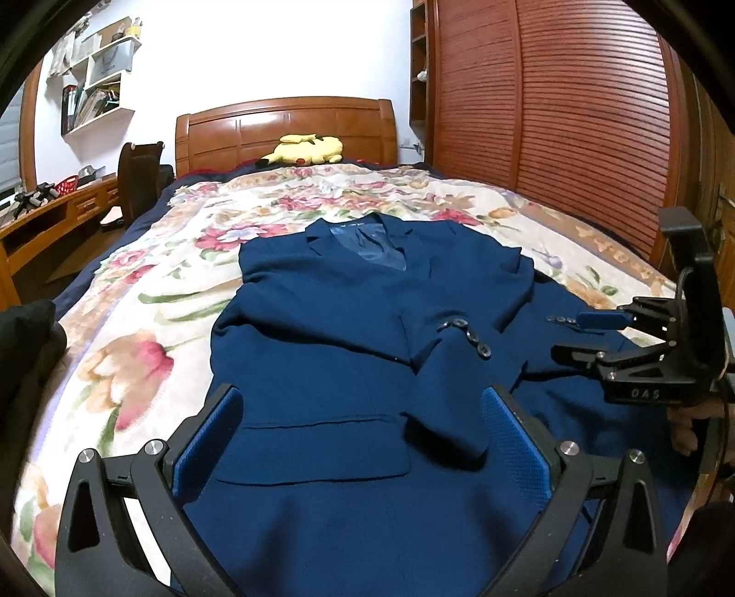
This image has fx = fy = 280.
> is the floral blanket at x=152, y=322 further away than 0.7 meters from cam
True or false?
false
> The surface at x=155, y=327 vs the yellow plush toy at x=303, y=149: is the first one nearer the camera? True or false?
true
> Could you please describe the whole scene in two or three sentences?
This is a bedroom with a large wooden-framed bed covered in floral bedding, with a dark blue jacket spread out on it and a yellow plush toy near the headboard. A wooden desk and wall shelves are on the left, and a large wooden wardrobe with slatted doors is on the right. Dark gripper jaws with blue pads reach in from the bottom, and another similar gripper, with a hand beside it, is at the right.
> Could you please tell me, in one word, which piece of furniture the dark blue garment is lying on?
Bed
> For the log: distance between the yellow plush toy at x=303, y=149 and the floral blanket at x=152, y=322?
About 1.305 meters, straight-line.
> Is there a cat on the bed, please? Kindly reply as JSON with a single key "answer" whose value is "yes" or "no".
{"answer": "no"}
